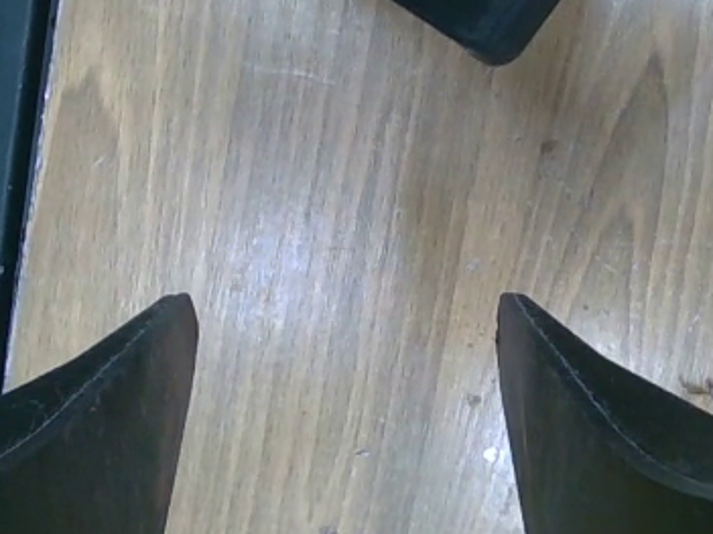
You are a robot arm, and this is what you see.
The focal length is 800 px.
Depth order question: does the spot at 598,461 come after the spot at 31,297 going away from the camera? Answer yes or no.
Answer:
No.
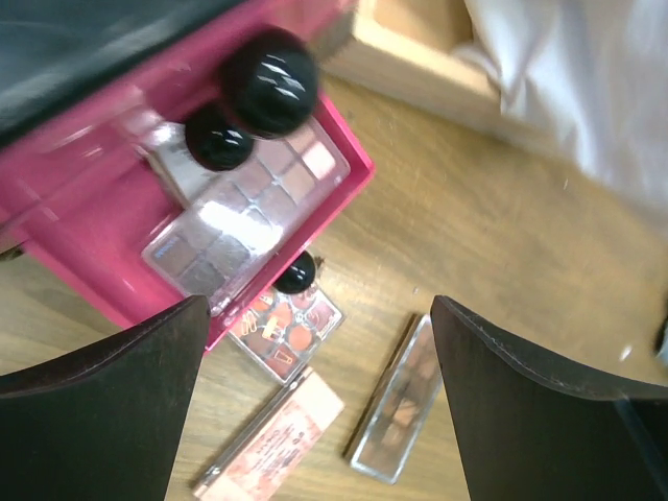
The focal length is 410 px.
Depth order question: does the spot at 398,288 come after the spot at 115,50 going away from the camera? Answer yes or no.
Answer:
Yes.
